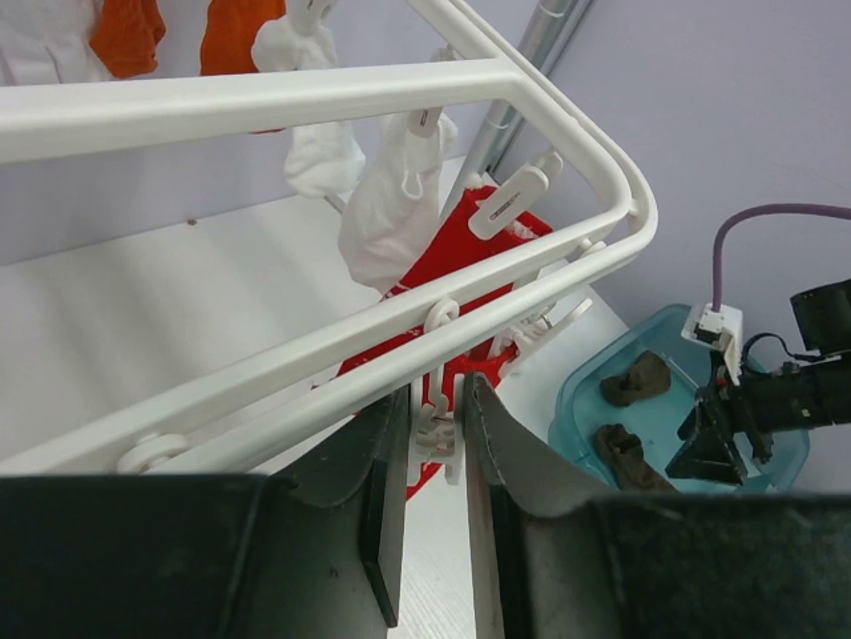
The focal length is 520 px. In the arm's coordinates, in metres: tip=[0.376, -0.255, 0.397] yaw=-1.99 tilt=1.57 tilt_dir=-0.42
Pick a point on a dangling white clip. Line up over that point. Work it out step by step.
Dangling white clip: pixel (529, 180)
Going straight down, the gripper lands at: (435, 387)
Gap right in the picture ≈ 0.033 m
Gap up in the picture ≈ 0.095 m
Picture right, in the arm's axes = (cos(yaw), sin(yaw)) = (cos(-1.99), sin(-1.99)) = (-0.407, -0.913)
Picture up, in the arm's axes = (-sin(yaw), cos(yaw)) = (0.913, -0.407)
Move = gap right * picture right + gap up * picture up = 0.033 * (-0.407, -0.913) + 0.095 * (0.913, -0.407) = (0.073, -0.069) m
Target = tip + move = (0.376, -0.255) + (0.073, -0.069) = (0.449, -0.324) m
Distance to move = sqrt(0.073^2 + (-0.069)^2) = 0.100 m
Already lined up (within 0.02 m)? 0.100 >= 0.02, so no
